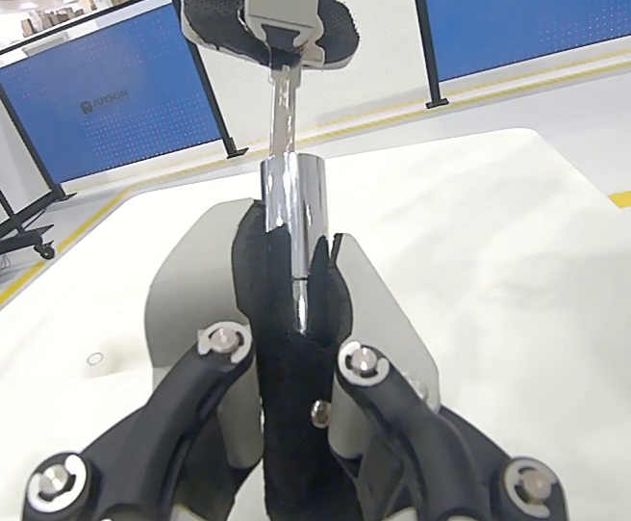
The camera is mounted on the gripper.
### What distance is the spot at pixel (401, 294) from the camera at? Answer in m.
0.35 metres

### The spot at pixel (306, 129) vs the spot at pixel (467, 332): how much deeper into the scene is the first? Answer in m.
2.92 metres

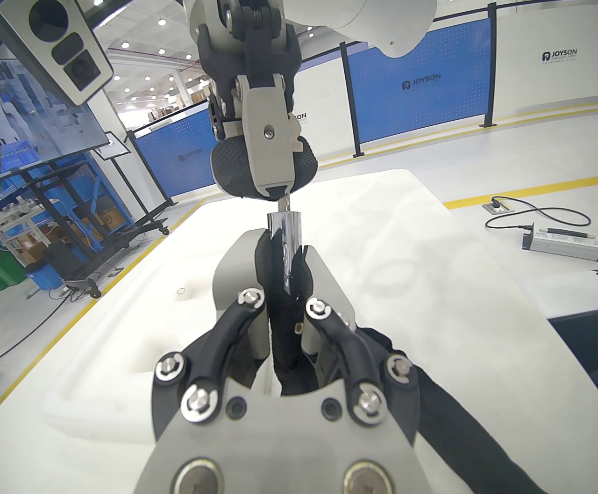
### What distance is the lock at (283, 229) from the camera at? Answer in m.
0.12 metres

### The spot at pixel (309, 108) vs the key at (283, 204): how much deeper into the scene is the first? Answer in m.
2.51 metres

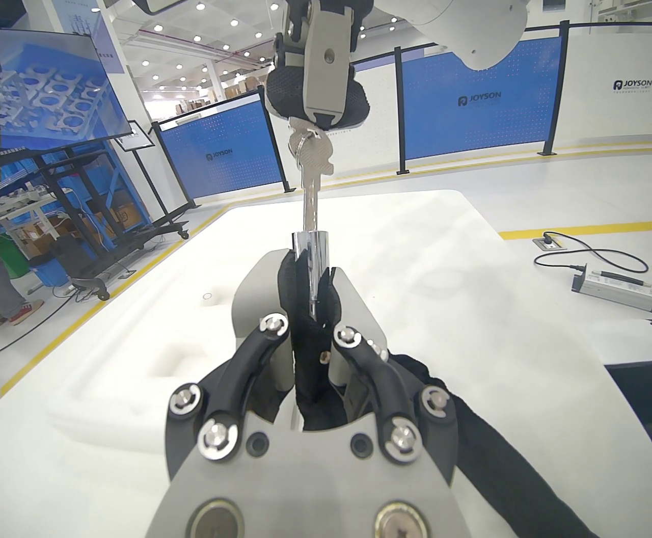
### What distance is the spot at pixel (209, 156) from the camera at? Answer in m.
3.19 metres

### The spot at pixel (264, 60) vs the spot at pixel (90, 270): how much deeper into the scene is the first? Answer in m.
2.63 metres

